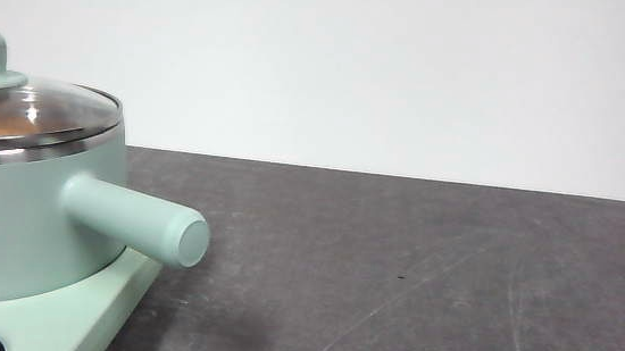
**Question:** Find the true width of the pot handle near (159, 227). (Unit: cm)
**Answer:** roughly 2.9 cm

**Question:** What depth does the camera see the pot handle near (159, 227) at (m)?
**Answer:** roughly 0.250 m

